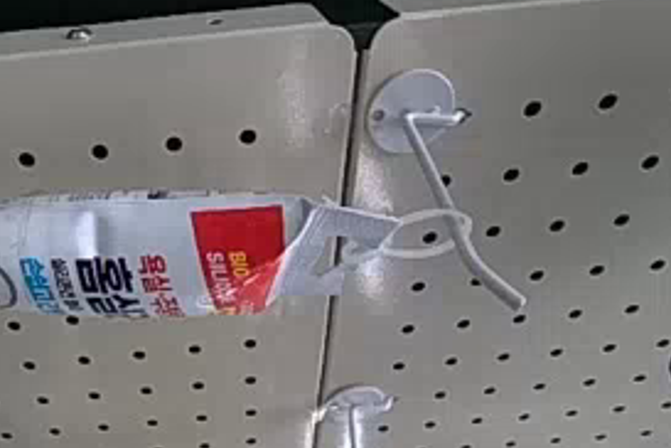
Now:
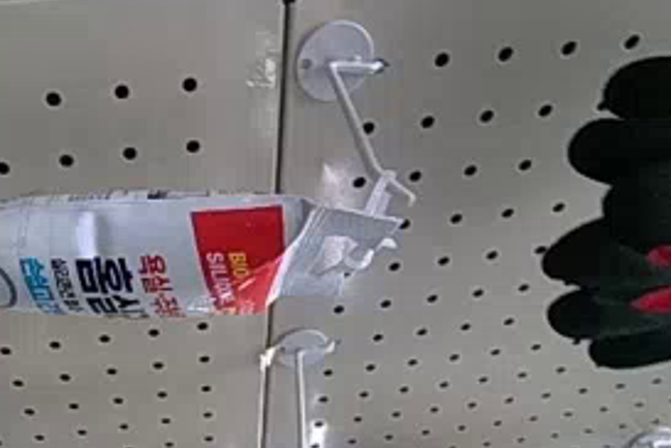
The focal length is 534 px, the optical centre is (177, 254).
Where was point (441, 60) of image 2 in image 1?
[531, 109]
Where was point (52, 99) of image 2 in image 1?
[99, 152]
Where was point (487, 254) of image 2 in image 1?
[570, 313]
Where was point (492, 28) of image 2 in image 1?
[596, 79]
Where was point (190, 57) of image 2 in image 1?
[248, 107]
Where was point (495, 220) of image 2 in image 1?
[581, 277]
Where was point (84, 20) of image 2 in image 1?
[136, 71]
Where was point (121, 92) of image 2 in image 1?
[173, 144]
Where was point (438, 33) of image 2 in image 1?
[532, 82]
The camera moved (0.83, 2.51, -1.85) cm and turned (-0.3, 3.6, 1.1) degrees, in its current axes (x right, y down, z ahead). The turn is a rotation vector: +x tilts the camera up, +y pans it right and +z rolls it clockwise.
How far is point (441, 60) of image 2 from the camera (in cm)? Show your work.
In image 1: (531, 109)
Lens distortion: small
With the camera's turn undone = (531, 109) rotated by (0.3, -3.6, -1.1) degrees = (482, 105)
Shift in y = 105 - 60 = 45 px
Pixels from centre = 105 - 254 = -149 px
Depth = (focal length * move down - pixels from centre * move ahead) / shift = (534 * 2.51 - (-149) * (-1.85)) / 45 = (1340.34 - 275.65) / 45 = 1064.69 / 45 = 23.7 cm
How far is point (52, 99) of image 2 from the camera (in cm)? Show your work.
In image 1: (99, 152)
Lens distortion: small
With the camera's turn undone = (99, 152) rotated by (0.3, -3.6, -1.1) degrees = (62, 150)
Shift in y = 150 - 99 = 51 px
Pixels from centre = 150 - 254 = -104 px
Depth = (focal length * move down - pixels from centre * move ahead) / shift = (534 * 2.51 - (-104) * (-1.85)) / 51 = (1340.34 - 192.4) / 51 = 1147.94 / 51 = 22.5 cm
